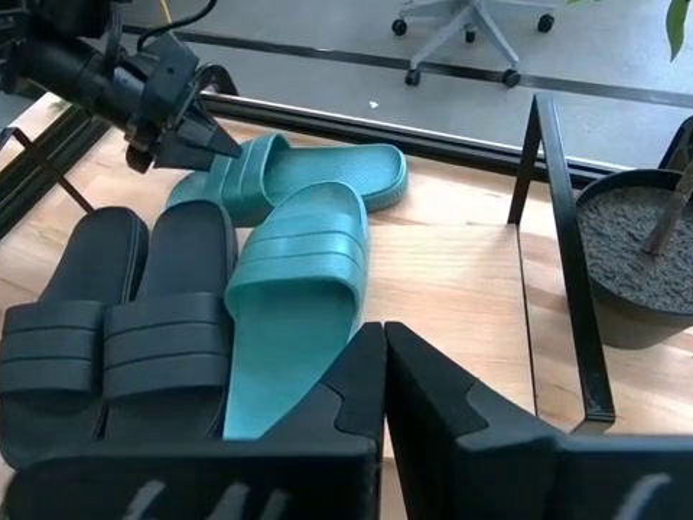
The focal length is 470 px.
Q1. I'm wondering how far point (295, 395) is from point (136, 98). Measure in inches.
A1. Just about 11.7 in.

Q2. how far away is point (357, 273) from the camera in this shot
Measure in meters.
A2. Point (357, 273) sits about 0.346 m away.

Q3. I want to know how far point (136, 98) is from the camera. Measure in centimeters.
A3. Depth: 41.8 cm.

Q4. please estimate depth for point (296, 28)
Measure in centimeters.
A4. Point (296, 28) sits about 258.7 cm away.

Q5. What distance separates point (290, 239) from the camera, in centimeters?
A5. It's about 35.8 cm away.

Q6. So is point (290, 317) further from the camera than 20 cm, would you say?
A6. yes

